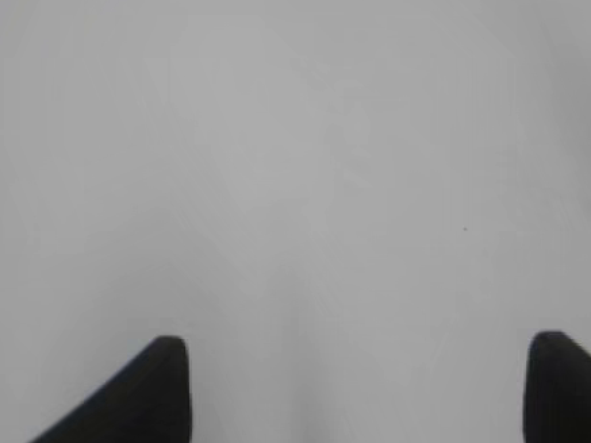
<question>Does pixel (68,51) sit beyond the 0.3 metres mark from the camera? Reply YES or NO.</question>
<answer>YES.</answer>
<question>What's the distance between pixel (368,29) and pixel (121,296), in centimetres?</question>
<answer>Estimated: 32.7 centimetres.</answer>
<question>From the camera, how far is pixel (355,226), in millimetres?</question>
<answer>I'd say 449 millimetres.</answer>
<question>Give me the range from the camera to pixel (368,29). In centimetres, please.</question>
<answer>Depth: 59.1 centimetres.</answer>
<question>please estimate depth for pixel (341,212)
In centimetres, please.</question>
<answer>Maybe 45.7 centimetres.</answer>
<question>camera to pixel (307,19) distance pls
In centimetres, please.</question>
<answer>60.2 centimetres from the camera.</answer>
